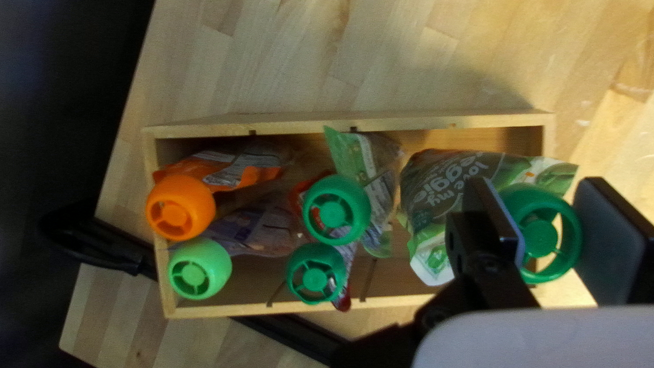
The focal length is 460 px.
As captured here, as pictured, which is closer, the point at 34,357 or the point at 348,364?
the point at 348,364

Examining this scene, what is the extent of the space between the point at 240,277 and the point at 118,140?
7.05 inches

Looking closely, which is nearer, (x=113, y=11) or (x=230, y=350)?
(x=230, y=350)

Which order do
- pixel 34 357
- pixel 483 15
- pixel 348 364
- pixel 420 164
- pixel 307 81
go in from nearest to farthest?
pixel 348 364 → pixel 420 164 → pixel 483 15 → pixel 307 81 → pixel 34 357

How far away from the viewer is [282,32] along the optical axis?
36.9 cm

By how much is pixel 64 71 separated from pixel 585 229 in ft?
1.83

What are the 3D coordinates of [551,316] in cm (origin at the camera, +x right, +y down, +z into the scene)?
(3.9, 2.3, 7.8)

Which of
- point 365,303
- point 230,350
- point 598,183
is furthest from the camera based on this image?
point 230,350

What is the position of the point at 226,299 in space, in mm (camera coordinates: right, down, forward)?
(-68, 78, 317)

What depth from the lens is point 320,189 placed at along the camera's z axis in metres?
0.21

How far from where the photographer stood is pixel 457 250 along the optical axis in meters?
0.14

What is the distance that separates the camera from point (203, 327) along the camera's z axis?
443 mm

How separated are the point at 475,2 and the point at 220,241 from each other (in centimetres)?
24.8

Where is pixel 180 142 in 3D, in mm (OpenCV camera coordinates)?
(-96, -27, 307)

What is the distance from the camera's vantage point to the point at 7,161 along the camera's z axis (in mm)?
504

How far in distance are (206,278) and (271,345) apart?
0.21m

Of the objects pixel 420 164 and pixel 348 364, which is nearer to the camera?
pixel 348 364

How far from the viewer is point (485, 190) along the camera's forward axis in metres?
0.14

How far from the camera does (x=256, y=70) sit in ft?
1.25

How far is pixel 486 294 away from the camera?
0.10 m

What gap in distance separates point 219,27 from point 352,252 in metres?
0.22

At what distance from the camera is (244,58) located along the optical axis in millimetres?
380

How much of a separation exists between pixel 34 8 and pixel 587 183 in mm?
522
